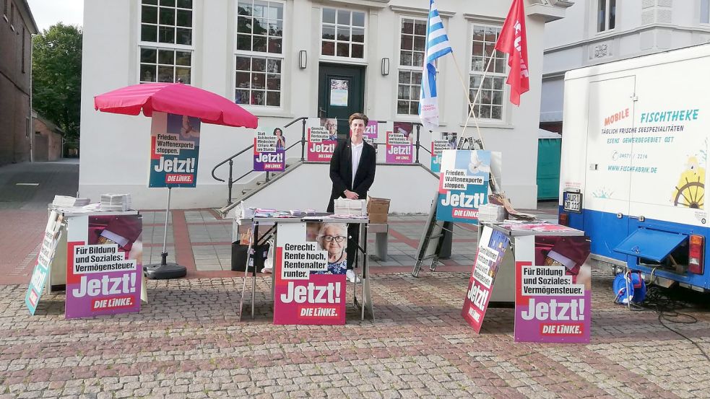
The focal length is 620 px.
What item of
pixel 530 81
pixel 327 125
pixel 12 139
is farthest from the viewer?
pixel 12 139

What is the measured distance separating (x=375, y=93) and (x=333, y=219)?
34.7 feet

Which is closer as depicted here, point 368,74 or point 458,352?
point 458,352

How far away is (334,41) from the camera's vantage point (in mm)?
15297

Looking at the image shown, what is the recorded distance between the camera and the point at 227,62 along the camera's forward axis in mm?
14383

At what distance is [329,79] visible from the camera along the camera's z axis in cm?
1545

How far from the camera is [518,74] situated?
8148 millimetres

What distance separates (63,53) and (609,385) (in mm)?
57461

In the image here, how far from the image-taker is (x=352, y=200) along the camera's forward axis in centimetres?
584

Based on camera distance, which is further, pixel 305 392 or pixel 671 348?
pixel 671 348

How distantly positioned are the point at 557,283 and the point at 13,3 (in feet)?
110

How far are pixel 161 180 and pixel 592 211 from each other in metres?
4.95

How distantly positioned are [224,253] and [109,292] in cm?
340

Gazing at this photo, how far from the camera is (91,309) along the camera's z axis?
544 centimetres

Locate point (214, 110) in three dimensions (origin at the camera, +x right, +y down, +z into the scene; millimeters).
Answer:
(-1484, -944, 6559)

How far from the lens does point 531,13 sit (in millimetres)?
16797

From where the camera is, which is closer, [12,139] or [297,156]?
[297,156]

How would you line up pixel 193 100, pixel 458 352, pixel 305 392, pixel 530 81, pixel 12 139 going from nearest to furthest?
pixel 305 392, pixel 458 352, pixel 193 100, pixel 530 81, pixel 12 139

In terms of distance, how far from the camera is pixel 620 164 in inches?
268

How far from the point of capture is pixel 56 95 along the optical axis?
51.1 meters

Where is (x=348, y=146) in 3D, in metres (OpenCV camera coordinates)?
(-0.08, -0.61, 7.21)

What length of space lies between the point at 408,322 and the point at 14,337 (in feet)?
10.6

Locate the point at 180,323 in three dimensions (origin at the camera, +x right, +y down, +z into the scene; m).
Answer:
(-1.50, 1.07, 5.36)
